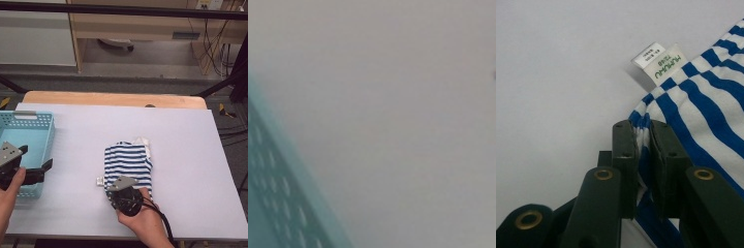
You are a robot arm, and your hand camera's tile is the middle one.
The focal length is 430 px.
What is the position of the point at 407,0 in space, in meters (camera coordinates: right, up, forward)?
(0.032, 0.112, 0.387)

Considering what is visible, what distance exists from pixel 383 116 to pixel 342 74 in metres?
0.051

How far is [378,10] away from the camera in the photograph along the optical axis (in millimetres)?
375

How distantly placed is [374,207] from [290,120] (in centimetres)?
8.4

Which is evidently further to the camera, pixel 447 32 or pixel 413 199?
pixel 447 32

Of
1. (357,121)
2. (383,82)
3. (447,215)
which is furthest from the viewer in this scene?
(383,82)

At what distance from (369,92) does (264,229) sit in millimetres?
122

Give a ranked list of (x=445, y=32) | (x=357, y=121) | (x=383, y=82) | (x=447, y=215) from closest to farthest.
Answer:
(x=447, y=215) → (x=357, y=121) → (x=383, y=82) → (x=445, y=32)

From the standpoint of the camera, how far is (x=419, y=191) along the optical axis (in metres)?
0.249

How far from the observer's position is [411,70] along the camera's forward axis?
1.055 feet

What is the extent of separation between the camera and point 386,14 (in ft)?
1.216

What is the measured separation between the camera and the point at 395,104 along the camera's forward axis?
0.970 ft

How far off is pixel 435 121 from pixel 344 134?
61 millimetres

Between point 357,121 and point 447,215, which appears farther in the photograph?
point 357,121

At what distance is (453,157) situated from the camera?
0.875 ft

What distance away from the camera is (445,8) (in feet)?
1.249

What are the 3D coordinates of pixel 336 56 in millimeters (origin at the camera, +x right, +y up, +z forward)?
(-28, 52, 329)

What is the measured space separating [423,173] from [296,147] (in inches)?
3.09

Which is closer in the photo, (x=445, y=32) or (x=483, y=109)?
(x=483, y=109)

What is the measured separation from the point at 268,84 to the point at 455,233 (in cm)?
16.2

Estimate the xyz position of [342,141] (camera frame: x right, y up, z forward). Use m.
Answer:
(-0.019, -0.011, 0.271)

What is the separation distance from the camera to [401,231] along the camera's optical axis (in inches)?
9.09

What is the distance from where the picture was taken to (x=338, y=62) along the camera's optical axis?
0.324m
